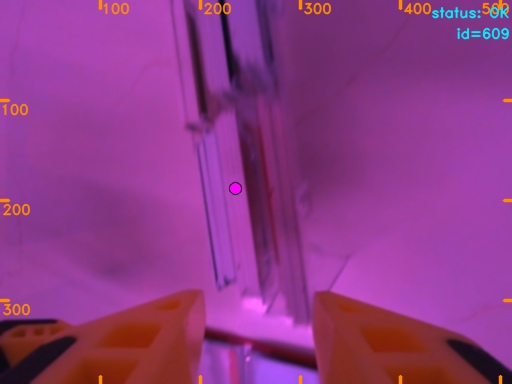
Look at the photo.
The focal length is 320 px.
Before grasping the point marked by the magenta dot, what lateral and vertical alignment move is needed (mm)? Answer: Left: 11 mm, up: 7 mm
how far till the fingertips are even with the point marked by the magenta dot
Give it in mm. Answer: 64 mm
